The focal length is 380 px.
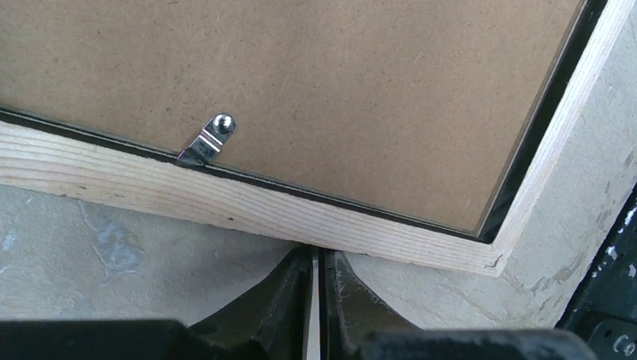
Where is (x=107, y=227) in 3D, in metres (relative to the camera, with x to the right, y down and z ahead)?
(-0.067, 0.015, 0.124)

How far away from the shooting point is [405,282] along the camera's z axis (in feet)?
0.570

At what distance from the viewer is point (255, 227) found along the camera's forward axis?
0.426 ft

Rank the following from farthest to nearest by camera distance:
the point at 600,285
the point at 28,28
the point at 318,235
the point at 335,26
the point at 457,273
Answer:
the point at 600,285 → the point at 457,273 → the point at 318,235 → the point at 335,26 → the point at 28,28

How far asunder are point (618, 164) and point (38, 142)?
0.257 metres

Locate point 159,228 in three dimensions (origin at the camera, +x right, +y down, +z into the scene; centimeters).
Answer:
(-5.3, 1.6, 13.0)

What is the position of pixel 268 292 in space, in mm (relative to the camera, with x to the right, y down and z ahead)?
(-12, 28, 95)

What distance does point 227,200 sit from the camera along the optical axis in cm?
12.3

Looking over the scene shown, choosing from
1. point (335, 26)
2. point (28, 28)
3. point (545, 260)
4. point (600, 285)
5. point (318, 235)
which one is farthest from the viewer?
point (600, 285)

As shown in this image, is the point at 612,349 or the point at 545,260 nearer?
the point at 545,260

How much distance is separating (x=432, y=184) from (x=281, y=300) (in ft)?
0.287

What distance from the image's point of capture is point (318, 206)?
0.135m

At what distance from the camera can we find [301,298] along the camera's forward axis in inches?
4.56

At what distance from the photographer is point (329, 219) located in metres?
0.139

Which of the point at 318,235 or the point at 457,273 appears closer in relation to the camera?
the point at 318,235

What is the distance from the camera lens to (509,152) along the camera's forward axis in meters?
0.161

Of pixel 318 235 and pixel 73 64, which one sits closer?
pixel 73 64

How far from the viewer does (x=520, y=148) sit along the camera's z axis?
6.39 inches

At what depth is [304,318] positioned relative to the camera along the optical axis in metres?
0.125

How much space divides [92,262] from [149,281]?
1.9 centimetres

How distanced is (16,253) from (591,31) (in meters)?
0.221

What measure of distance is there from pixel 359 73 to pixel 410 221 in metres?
0.064

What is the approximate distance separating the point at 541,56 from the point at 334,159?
3.75 inches
